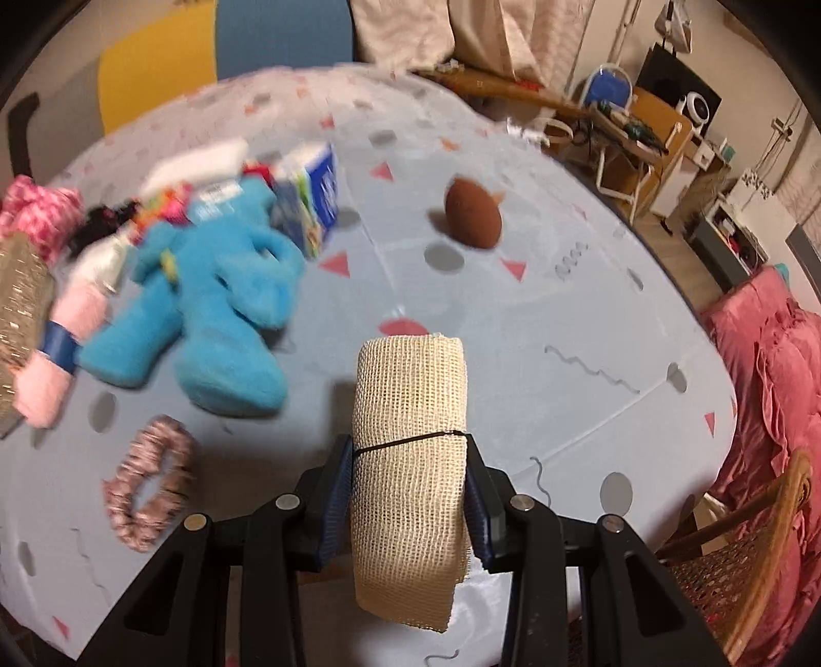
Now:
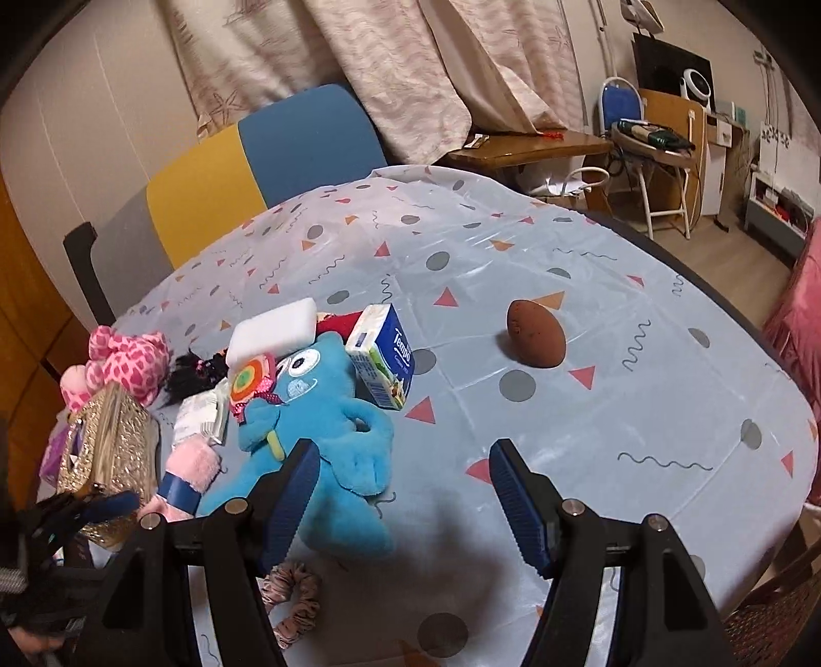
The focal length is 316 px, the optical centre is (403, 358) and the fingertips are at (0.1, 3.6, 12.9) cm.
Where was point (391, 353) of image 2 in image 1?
[318, 189]
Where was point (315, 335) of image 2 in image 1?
[239, 172]
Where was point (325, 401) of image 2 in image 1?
[235, 225]
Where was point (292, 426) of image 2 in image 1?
[193, 245]
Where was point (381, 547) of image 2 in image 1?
[271, 388]
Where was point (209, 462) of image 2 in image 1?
[97, 309]
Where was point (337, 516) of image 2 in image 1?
[225, 343]
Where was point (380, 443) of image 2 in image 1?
[287, 272]
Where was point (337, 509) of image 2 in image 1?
[226, 335]
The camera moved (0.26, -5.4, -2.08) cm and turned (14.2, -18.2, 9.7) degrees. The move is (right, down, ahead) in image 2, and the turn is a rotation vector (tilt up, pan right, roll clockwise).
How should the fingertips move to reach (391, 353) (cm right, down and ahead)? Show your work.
Same point in image 1: (318, 189)
Lens distortion: too large to triangulate
Estimated depth ≈ 24.3 cm
Right of the camera = (x − centre x) × depth / focal length = (391 − 403) × 24.3 / 316 = -0.9 cm
Down from the camera = (y − centre y) × depth / focal length = (353 − 358) × 24.3 / 316 = -0.4 cm
Offset = (right, down, depth) − fingertips = (-0.9, -0.4, 24.3) − (0.1, 3.6, 12.9) = (-1.0, -4.0, 11.4) cm
Is that point where the fingertips would close? no
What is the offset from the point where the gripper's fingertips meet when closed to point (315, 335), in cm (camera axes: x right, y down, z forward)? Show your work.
Same point in image 1: (239, 172)
Lens distortion: too large to triangulate
Estimated depth ≈ 29.8 cm
Right of the camera ≈ -8.6 cm
Down from the camera ≈ -2.2 cm
Offset = (right, down, depth) − fingertips = (-8.6, -2.2, 29.8) − (0.1, 3.6, 12.9) = (-8.7, -5.8, 16.9) cm
Is that point where the fingertips would close? no
